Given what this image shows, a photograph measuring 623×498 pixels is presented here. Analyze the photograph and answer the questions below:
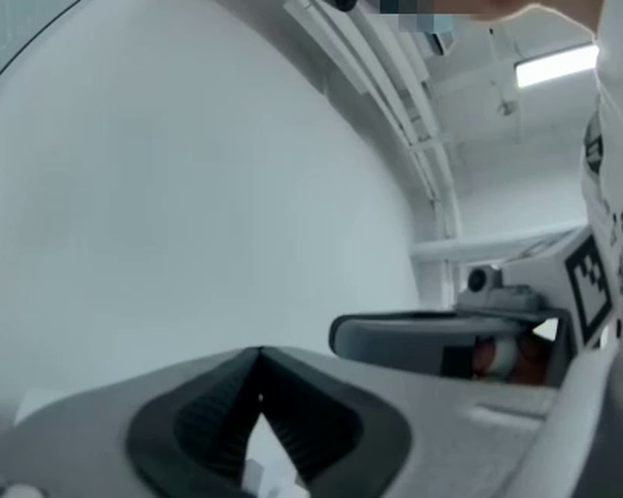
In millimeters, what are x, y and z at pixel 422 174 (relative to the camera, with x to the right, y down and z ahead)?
(1334, -851, 2689)

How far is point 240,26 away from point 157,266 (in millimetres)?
1345

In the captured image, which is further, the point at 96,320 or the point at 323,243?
the point at 323,243

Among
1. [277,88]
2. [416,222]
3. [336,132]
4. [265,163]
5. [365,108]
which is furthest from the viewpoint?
[416,222]

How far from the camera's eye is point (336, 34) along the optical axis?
3.819ft

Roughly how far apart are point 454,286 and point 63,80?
3.677m

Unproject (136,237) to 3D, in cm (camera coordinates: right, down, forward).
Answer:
(-45.4, -2.7, 49.3)

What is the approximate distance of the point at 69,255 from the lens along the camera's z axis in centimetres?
34.8

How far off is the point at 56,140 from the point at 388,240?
2313mm

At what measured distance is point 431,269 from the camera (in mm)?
3236

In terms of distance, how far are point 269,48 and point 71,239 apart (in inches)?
57.27

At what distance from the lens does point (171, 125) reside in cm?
59.4

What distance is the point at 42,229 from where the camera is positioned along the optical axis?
11.61 inches

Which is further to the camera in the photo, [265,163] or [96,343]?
[265,163]

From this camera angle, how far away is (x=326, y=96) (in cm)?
160.6

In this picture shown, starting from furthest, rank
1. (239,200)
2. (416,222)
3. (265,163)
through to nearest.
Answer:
(416,222) > (265,163) > (239,200)

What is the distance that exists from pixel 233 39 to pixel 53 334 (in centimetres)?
141.1

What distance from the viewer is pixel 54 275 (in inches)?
12.42

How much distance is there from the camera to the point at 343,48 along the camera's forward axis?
1260mm

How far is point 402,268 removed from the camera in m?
2.525

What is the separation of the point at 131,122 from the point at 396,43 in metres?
1.683

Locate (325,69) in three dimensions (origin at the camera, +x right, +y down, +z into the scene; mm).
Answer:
(196, -1503, 1705)

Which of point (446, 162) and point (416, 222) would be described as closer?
point (446, 162)
